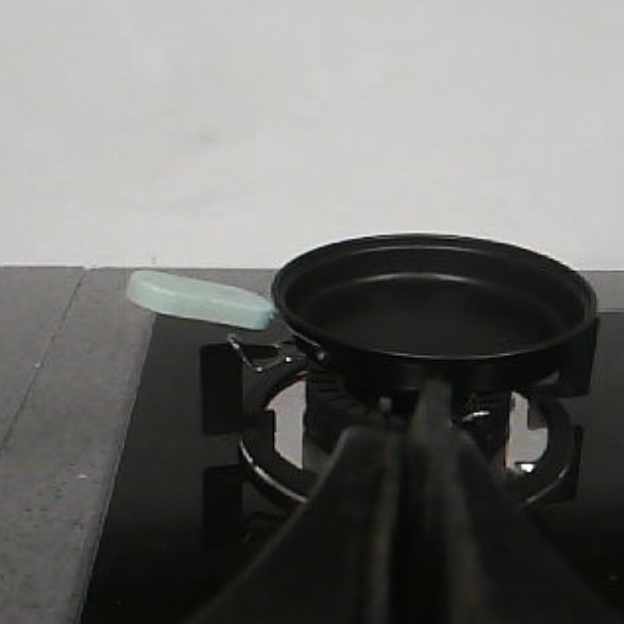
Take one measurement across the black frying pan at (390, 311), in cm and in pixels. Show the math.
Actual size ≈ 20.9 cm
Edges: (156, 310), (595, 314)
Size in pixels = sqrt((595 - 156)^2 + (314 - 310)^2) = 439 px
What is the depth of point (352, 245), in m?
0.56
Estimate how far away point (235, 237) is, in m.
0.75
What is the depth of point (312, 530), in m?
0.09
